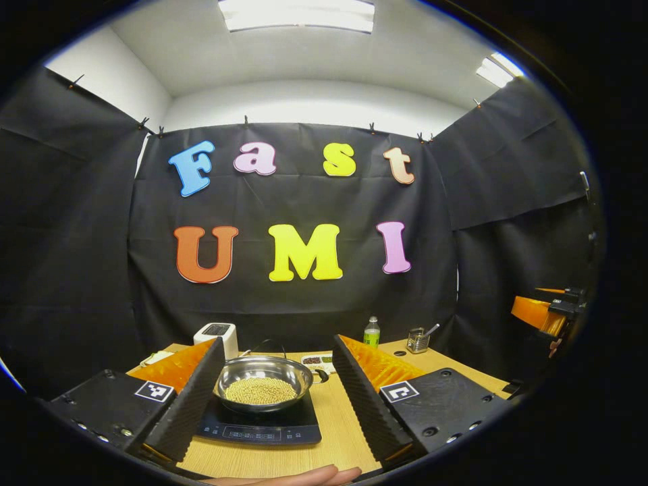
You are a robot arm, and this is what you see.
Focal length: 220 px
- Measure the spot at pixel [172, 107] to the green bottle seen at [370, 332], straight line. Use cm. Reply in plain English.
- In the real scene, the spot at pixel [172, 107] and the green bottle seen at [370, 332] are separated by 209.3 cm, point to point.
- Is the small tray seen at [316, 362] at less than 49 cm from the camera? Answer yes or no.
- no
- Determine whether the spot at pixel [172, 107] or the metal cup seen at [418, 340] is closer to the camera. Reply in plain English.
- Comparing the spot at pixel [172, 107] and the metal cup seen at [418, 340], the smaller distance from the camera belongs to the metal cup seen at [418, 340].
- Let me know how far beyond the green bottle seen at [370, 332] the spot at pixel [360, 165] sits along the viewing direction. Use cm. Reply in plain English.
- The distance from the camera to the spot at pixel [360, 165] exceeds that to the green bottle seen at [370, 332] by 39.4 cm.
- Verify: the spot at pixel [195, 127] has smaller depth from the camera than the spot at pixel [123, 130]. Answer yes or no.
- no
